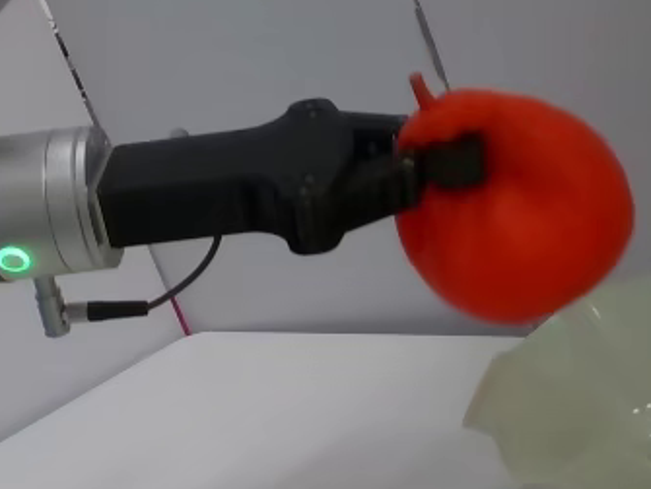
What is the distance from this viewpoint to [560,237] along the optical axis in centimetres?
43.5

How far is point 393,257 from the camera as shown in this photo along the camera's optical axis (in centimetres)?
81.4

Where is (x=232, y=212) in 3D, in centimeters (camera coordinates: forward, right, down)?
(44.8, -3.6, -1.2)

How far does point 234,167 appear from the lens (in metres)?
0.45

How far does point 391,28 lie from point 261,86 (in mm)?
143

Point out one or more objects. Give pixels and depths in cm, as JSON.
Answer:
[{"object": "fruit", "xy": [517, 202], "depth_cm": 43.7}]

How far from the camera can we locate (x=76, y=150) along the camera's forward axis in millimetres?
454

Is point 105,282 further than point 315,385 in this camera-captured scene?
Yes

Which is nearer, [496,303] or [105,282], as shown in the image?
[496,303]

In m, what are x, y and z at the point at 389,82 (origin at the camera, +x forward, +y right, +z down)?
(0.746, 0.041, -0.103)

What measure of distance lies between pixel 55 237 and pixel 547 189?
188mm

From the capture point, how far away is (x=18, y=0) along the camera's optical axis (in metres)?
0.96

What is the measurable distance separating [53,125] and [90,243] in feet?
1.80

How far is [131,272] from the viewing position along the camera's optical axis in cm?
102.4

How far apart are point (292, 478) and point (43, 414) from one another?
1.251 feet

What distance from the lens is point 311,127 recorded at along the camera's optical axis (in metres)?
0.45

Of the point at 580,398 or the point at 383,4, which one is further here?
the point at 383,4

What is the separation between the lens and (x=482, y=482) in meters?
0.56
